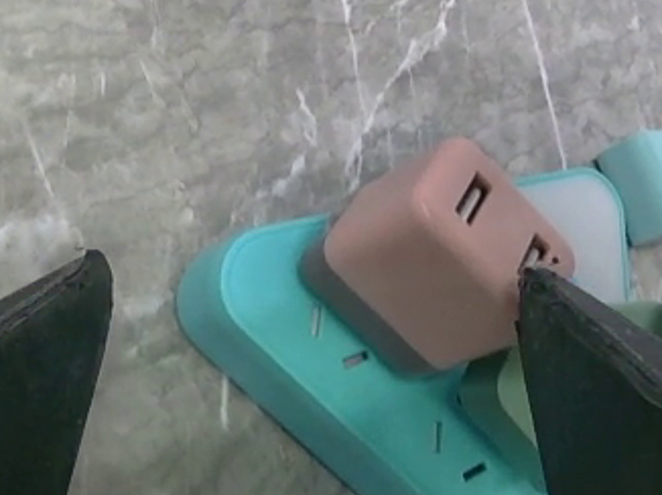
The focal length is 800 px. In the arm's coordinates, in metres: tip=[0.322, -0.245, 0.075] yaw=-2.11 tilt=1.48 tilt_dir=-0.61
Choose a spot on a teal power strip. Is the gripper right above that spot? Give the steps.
Teal power strip: pixel (392, 435)
Going straight down, the gripper lands at: (223, 336)
Gap right in the picture: about 0.047 m
Gap up in the picture: about -0.014 m
Picture right, in the arm's axes = (cos(yaw), sin(yaw)) = (cos(-2.11), sin(-2.11)) = (-0.513, -0.858)
Picture up, in the arm's axes = (-sin(yaw), cos(yaw)) = (0.858, -0.513)
Move = gap right * picture right + gap up * picture up = 0.047 * (-0.513, -0.858) + (-0.014) * (0.858, -0.513) = (-0.036, -0.033) m
Goal = tip + move = (0.322, -0.245) + (-0.036, -0.033) = (0.286, -0.278) m
Length of the move = sqrt((-0.036)^2 + (-0.033)^2) = 0.049 m
Lined up (within 0.02 m)? 0.049 >= 0.02, so no
